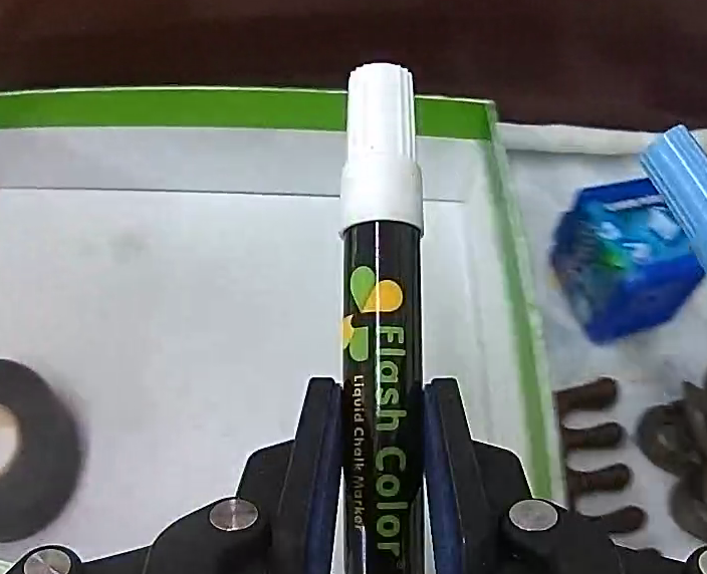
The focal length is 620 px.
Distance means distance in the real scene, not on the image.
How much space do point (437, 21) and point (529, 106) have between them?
7.5cm

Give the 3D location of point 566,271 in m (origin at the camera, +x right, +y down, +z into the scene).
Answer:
(0.098, -0.006, 0.272)

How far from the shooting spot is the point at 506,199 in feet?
0.745

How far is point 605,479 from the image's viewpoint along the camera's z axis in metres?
0.224

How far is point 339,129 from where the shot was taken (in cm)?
26.9

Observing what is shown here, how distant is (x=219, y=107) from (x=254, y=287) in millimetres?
81

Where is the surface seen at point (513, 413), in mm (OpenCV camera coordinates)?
(55, 45, 208)

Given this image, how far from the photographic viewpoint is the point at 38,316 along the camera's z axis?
0.260 m

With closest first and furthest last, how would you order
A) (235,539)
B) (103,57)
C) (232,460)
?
(235,539), (232,460), (103,57)

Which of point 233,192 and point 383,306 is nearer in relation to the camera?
point 383,306

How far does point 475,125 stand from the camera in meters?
0.264

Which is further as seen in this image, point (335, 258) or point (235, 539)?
point (335, 258)

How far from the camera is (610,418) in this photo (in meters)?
0.245

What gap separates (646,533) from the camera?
0.216 metres

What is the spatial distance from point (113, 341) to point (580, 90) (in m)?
0.263

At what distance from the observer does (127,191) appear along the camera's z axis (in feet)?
0.995

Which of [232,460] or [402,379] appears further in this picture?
[232,460]

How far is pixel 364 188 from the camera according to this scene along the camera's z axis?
13.1 centimetres

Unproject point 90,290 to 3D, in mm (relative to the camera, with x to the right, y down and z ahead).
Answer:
(-122, 3, 270)

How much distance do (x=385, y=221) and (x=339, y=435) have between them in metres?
0.045

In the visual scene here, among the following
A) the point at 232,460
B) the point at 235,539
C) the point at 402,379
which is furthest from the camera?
the point at 232,460

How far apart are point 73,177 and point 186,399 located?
137 mm

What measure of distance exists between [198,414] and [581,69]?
0.248 m
